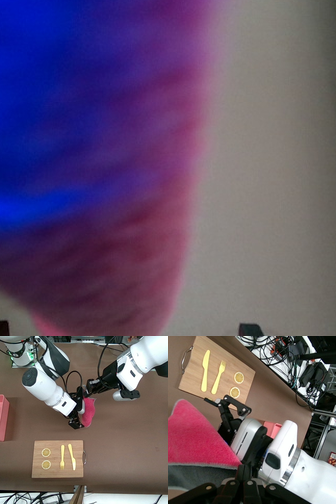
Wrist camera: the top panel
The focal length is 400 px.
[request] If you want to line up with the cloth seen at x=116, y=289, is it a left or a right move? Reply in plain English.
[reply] Relative to the end effector, the cloth seen at x=116, y=289 falls on the left.
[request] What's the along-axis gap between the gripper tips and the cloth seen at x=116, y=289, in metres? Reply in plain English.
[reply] Measured along the approach axis, the fingertips are short of the cloth seen at x=116, y=289 by 0.126 m.
